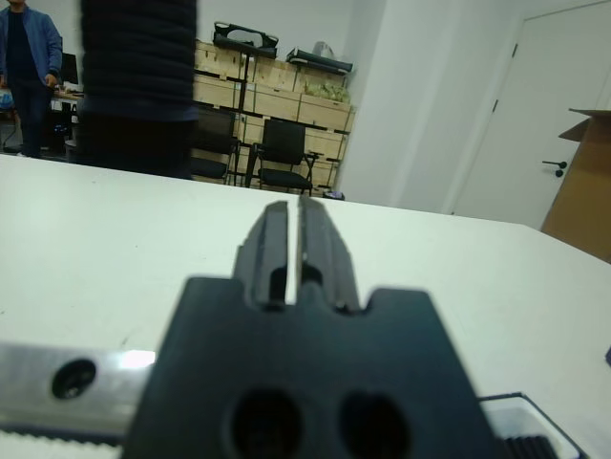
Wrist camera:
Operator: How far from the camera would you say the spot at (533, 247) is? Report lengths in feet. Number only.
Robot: 2.0
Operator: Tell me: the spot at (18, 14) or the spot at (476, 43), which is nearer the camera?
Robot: spot at (18, 14)
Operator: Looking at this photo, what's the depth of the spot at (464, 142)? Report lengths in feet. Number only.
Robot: 8.2
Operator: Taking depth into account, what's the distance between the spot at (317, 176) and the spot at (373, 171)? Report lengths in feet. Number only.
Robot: 1.7
